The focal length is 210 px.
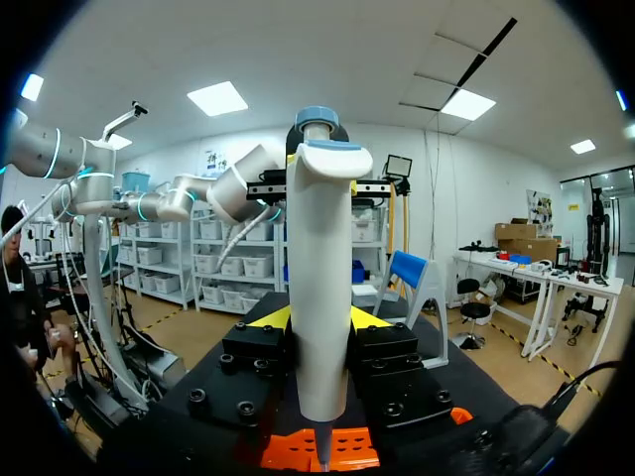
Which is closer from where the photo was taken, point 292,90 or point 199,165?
point 292,90

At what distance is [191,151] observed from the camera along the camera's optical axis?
2838mm

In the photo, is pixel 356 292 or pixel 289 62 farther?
pixel 289 62

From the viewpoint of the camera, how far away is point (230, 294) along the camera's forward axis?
7.354ft

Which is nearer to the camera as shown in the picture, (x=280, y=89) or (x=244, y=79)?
(x=244, y=79)

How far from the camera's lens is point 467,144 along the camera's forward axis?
2629mm

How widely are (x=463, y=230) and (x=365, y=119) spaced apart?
2.183 meters

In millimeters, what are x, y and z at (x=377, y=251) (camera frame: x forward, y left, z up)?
(2666, -726, -257)

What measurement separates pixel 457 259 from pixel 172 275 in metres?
4.127

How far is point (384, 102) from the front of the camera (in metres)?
2.123

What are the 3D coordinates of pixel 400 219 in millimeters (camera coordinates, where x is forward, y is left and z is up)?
(2626, -1033, 159)

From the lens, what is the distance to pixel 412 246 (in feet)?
8.741

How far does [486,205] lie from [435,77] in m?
2.224

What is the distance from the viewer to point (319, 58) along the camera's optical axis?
4.651 ft

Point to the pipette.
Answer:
(320, 248)

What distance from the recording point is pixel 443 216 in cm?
265.8

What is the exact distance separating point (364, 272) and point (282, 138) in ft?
6.998

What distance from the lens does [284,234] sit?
7.364 ft
